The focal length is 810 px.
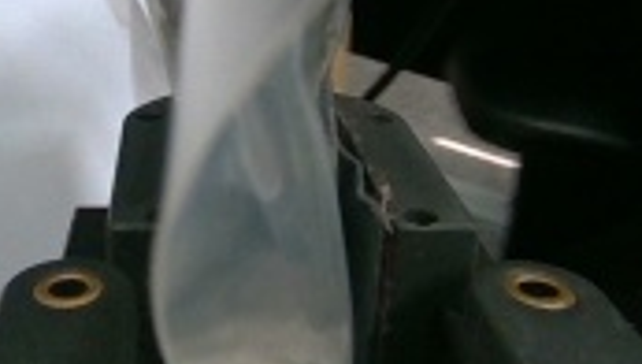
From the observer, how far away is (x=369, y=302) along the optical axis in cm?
8.1

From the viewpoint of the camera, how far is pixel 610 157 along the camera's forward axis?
39.2 cm

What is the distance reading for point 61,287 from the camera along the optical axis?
7.2 centimetres

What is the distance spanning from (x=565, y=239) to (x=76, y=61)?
0.249 m

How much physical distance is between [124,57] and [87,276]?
29.0 centimetres

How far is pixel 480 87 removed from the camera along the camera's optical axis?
401mm

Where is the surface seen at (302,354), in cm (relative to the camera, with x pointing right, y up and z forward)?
(-0.2, -1.8, 8.5)

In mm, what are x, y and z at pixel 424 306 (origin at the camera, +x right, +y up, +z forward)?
(10, -12, 81)

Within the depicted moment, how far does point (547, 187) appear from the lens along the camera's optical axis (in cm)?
41.3

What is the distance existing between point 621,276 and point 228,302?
0.322 m

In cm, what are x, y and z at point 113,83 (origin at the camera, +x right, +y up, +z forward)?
(-8.9, 4.2, 33.4)

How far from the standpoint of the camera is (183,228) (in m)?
0.080

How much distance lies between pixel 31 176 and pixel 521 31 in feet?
0.850

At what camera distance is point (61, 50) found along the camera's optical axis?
0.338 meters

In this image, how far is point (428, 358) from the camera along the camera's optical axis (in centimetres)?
8.4

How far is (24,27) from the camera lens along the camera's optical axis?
0.340 meters
